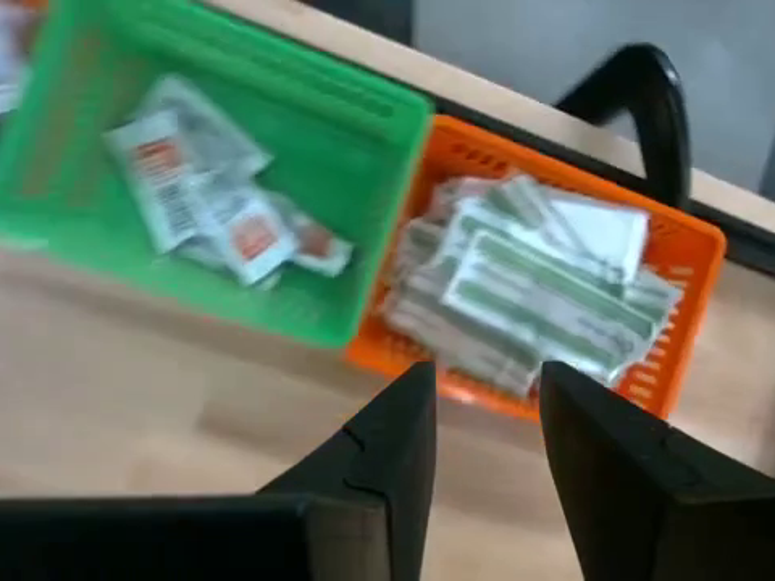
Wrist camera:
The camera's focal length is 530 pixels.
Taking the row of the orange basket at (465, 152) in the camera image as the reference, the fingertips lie below it.
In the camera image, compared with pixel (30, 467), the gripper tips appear higher.
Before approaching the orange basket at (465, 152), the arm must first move 0 centimeters left and 3 centimeters up.
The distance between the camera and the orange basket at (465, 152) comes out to 24 centimeters.
